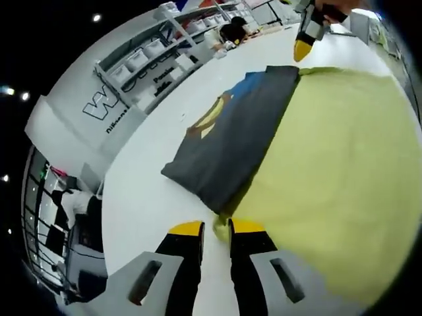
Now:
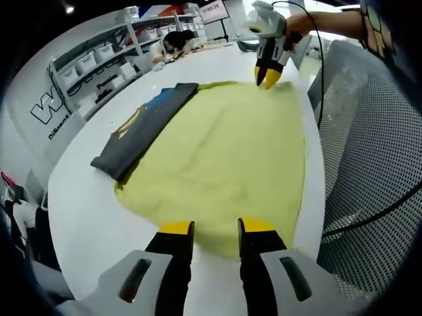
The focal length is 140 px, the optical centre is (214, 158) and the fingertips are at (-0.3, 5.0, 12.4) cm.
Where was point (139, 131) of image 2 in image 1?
[236, 128]
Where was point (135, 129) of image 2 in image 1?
[227, 125]
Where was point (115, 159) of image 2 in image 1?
[206, 173]
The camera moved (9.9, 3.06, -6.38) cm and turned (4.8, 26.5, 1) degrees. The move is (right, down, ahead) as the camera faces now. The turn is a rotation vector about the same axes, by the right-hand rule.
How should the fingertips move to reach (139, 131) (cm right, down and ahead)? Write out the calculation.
Same point in image 1: (236, 128)
Lens distortion: too large to triangulate
Depth by eye ≈ 27.2 cm
Right of the camera ≈ -16.4 cm
Down from the camera ≈ -5.9 cm
From the fingertips = (right, down, depth) - fingertips = (-16.4, -5.9, 27.2) - (-0.3, 5.0, 12.4) = (-16.1, -10.9, 14.8) cm
Between the fingers? no
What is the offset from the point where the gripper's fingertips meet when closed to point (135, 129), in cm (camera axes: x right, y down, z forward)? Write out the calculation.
Same point in image 1: (227, 125)
Lens distortion: too large to triangulate
Depth by eye ≈ 28.5 cm
Right of the camera ≈ -18.4 cm
Down from the camera ≈ -6.7 cm
From the fingertips = (right, down, depth) - fingertips = (-18.4, -6.7, 28.5) - (-0.3, 5.0, 12.4) = (-18.1, -11.7, 16.1) cm
Between the fingers? no
